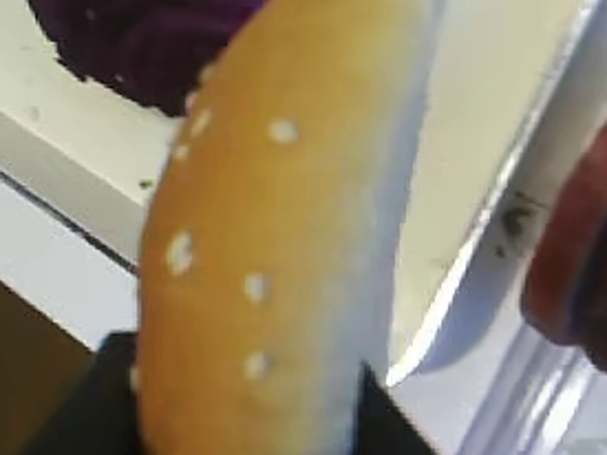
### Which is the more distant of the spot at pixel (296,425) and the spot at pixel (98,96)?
the spot at pixel (98,96)

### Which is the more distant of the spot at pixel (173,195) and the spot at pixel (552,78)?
the spot at pixel (552,78)

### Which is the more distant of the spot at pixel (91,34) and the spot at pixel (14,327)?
the spot at pixel (14,327)

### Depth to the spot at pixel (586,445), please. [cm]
27.6 cm

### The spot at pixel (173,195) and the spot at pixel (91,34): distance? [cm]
21.1 cm

